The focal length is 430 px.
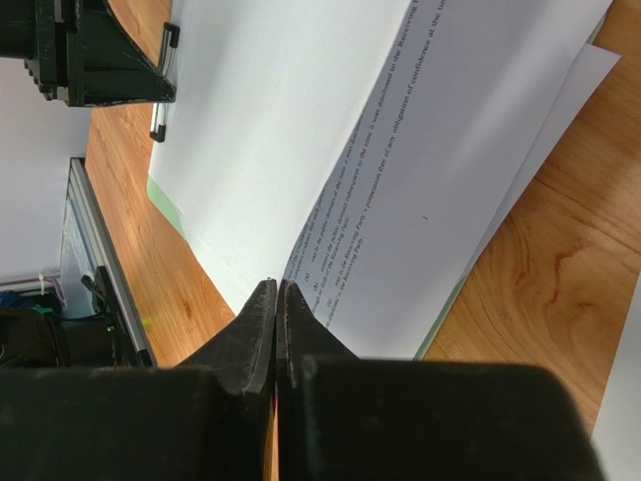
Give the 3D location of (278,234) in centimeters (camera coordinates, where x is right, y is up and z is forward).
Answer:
(-2.6, 0.3, 26.0)

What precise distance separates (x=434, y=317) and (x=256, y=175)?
14.4 cm

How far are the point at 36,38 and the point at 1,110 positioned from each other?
1.239ft

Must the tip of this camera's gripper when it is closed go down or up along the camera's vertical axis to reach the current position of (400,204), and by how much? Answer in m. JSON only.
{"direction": "up", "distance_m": 0.032}

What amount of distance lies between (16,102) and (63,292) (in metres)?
0.38

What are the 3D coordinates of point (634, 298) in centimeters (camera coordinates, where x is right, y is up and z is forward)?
(9.1, -1.7, 13.5)

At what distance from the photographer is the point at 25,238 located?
2.322 feet

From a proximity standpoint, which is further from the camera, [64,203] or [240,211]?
[64,203]

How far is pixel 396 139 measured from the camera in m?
0.19

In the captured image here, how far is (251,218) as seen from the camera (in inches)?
11.03

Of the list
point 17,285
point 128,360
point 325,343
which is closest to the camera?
point 325,343

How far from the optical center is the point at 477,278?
0.17 m

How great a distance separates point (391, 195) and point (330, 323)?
0.256 ft

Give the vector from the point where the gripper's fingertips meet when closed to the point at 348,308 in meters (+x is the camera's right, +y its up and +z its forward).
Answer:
(0.030, -0.018, 0.072)

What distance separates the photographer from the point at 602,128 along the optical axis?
0.14m

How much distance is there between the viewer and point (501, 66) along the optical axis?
155 mm

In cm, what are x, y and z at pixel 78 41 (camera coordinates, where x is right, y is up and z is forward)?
(-16.0, 13.2, 26.7)

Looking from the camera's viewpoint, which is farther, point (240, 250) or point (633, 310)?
point (240, 250)

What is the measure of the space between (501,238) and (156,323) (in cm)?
36.8

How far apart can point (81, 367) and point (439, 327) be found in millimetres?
442

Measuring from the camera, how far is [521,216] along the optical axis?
0.15 meters

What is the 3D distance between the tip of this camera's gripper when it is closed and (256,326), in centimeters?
5.0

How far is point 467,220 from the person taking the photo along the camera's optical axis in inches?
6.68

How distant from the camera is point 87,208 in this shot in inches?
23.67

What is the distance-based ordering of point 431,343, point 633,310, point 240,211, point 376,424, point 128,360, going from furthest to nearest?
point 128,360
point 240,211
point 431,343
point 633,310
point 376,424

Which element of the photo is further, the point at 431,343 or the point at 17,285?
the point at 17,285

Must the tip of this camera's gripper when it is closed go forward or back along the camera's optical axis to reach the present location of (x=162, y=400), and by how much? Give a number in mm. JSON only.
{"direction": "back", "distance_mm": 117}
